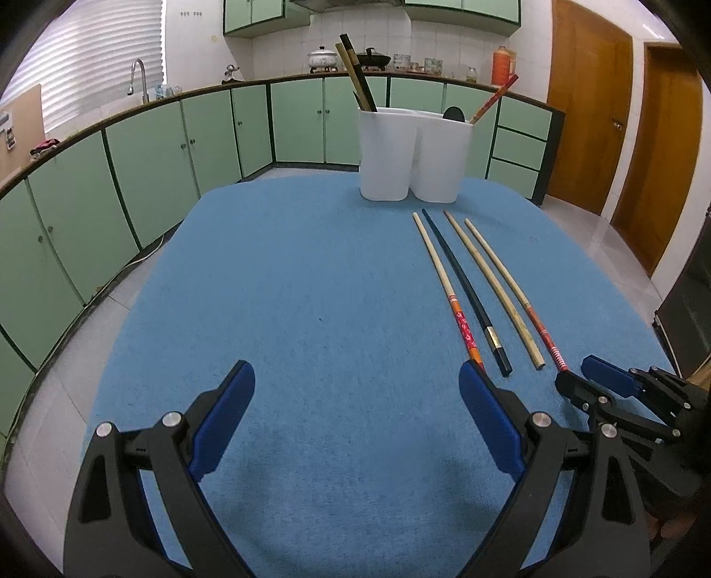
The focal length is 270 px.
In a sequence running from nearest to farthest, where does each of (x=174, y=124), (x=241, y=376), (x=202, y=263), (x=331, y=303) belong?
1. (x=241, y=376)
2. (x=331, y=303)
3. (x=202, y=263)
4. (x=174, y=124)

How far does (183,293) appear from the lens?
0.716ft

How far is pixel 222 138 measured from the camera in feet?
4.529

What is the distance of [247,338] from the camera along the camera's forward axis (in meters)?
0.186

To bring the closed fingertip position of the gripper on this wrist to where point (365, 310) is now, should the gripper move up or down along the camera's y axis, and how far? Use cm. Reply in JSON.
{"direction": "up", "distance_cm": 2.0}

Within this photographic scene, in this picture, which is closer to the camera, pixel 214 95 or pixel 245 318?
pixel 245 318

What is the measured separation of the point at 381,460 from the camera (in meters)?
0.126

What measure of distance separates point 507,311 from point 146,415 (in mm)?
290

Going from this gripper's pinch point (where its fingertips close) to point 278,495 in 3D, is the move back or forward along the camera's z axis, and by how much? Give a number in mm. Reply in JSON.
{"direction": "back", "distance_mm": 22}

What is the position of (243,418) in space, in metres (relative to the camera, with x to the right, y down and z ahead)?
(-0.068, 0.076, 0.141)

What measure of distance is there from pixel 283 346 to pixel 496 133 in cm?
187.1

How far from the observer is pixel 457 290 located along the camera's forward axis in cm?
22.6

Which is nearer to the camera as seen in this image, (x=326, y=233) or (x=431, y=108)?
(x=326, y=233)

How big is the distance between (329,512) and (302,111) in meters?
2.183

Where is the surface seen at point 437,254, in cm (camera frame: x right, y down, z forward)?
(8.0, -3.7, 26.4)

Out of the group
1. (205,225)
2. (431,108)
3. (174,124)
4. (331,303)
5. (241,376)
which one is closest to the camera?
(241,376)

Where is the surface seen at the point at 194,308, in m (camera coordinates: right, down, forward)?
(-0.139, 0.015, 0.205)

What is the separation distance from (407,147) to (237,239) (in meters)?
0.231

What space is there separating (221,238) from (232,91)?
173.1cm

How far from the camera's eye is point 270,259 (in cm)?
25.5

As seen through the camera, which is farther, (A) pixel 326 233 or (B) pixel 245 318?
(A) pixel 326 233

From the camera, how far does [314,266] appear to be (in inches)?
9.73

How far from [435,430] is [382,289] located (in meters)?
0.122

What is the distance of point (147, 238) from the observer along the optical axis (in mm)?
1093

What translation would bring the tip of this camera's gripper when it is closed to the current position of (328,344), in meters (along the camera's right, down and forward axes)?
(-0.019, 0.002, 0.054)

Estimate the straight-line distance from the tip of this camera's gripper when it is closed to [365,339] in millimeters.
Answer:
58

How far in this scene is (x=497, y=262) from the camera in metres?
0.253
